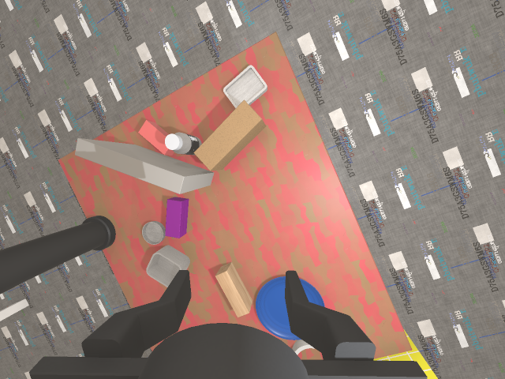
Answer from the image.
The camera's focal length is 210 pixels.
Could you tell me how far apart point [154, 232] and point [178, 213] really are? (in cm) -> 11.2 cm
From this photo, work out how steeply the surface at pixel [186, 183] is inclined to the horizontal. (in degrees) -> 89 degrees
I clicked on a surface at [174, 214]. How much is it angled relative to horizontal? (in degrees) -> 0 degrees
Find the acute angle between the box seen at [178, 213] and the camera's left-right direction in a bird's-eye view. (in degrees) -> 83 degrees
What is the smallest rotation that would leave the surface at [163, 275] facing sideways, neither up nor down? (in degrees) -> 0 degrees
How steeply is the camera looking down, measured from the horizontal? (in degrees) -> 78 degrees
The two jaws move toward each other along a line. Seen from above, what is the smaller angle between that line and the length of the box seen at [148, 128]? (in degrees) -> 39 degrees
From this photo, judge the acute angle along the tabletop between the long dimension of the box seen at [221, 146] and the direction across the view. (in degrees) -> 43 degrees
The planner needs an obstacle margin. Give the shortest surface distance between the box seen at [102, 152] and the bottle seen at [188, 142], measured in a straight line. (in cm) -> 2.1 cm
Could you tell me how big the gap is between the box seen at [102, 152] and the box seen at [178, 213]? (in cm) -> 5.0 cm
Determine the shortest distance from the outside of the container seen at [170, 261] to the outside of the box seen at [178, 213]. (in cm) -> 4.0 cm
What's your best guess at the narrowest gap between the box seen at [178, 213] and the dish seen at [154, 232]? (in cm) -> 1.9 cm
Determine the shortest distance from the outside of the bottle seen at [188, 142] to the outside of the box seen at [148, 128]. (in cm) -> 1.1 cm
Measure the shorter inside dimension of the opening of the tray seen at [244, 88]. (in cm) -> 5.1 cm
